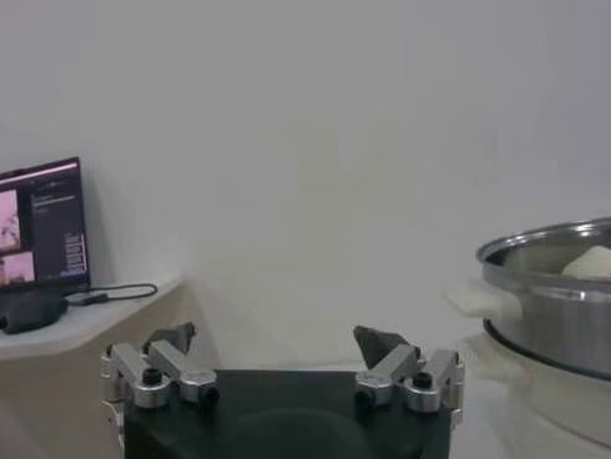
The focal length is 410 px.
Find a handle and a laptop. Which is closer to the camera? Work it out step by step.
Handle: pixel (478, 299), depth ≈ 36.2 cm
Laptop: pixel (10, 216), depth ≈ 82.5 cm
Comparison: 36.2 < 82.5
Closer to the camera: handle
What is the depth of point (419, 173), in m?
0.684
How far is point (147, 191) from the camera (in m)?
0.796
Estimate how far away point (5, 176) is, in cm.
83.2
